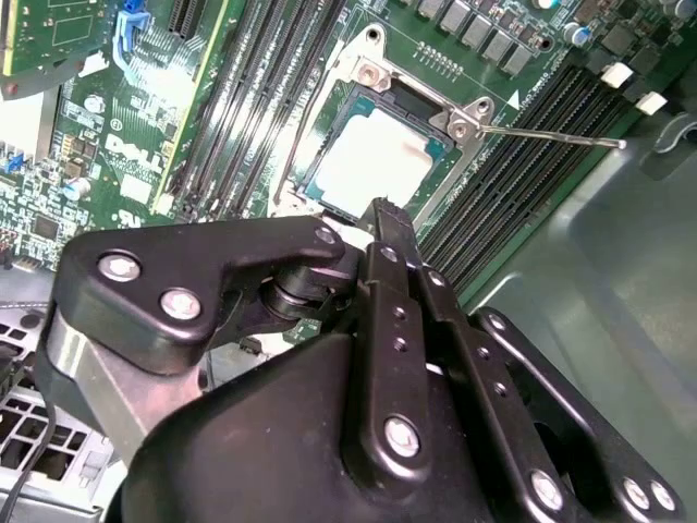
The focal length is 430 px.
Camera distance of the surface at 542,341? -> 7.5 inches, roughly.
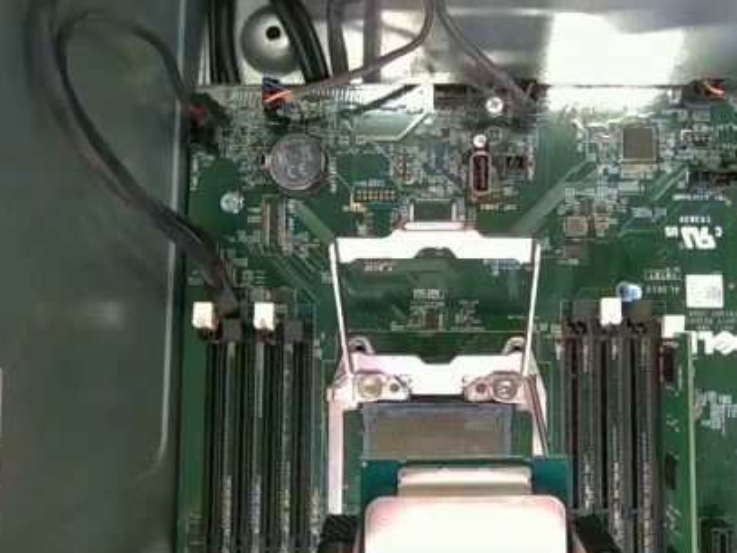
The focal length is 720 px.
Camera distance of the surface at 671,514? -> 9.0 inches, roughly.
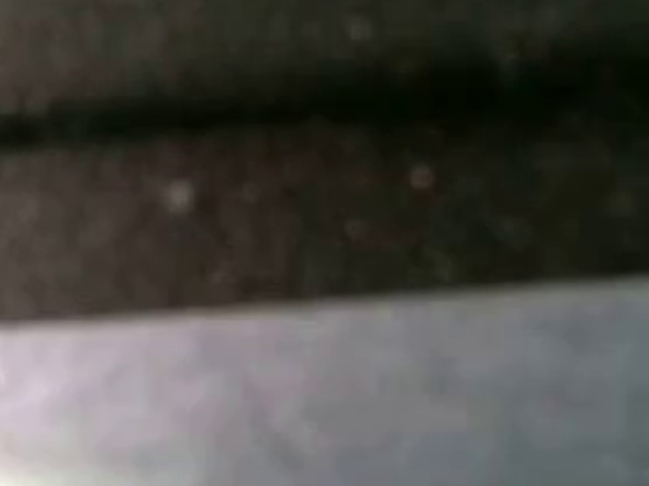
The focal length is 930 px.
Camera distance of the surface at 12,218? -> 0.9 inches, roughly.
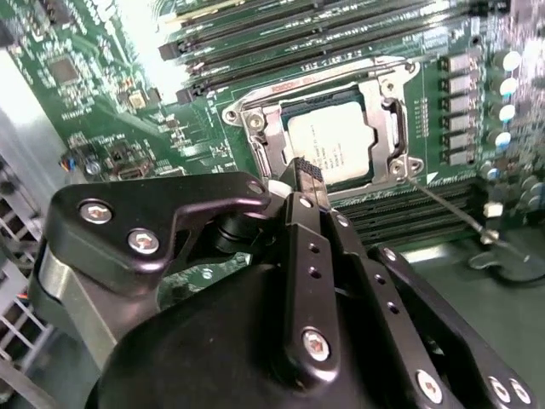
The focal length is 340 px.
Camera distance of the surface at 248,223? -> 4.4 inches, roughly.
